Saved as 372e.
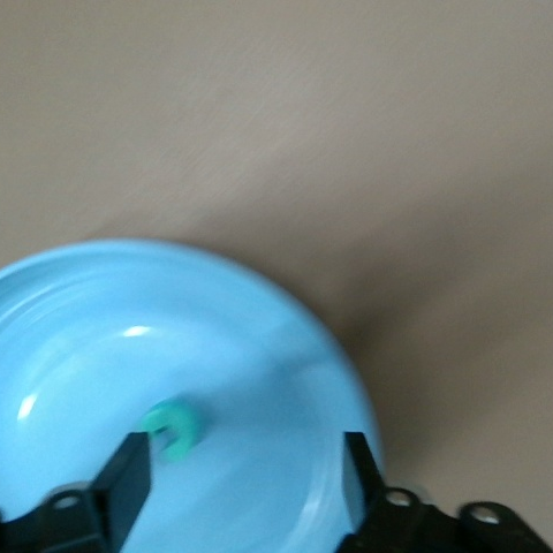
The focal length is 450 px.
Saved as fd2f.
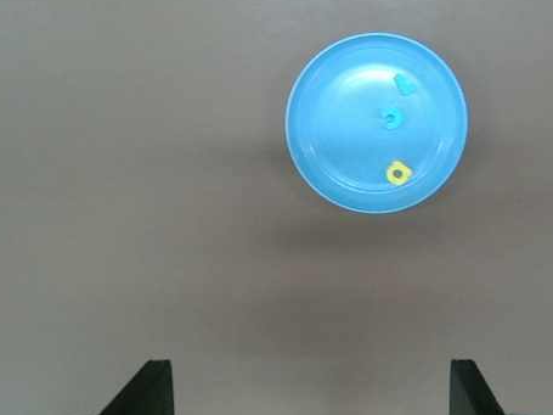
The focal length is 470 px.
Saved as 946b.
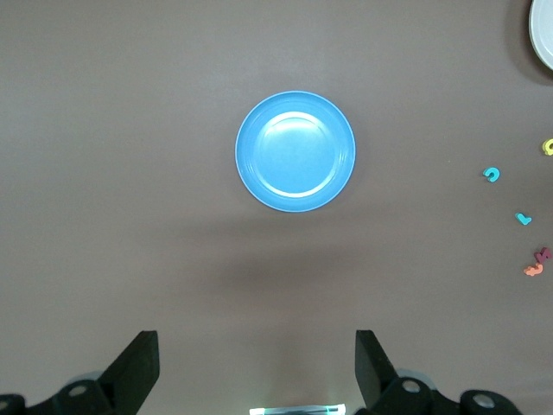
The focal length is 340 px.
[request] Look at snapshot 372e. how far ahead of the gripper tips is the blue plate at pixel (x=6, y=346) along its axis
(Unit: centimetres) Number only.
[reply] 2.3
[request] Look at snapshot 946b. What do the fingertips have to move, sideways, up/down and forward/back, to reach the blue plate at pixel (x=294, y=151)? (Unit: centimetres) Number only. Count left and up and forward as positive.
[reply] -3.7, +12.7, +41.9
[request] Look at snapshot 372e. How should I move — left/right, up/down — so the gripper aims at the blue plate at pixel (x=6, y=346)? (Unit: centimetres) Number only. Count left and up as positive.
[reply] +10.1, +3.3
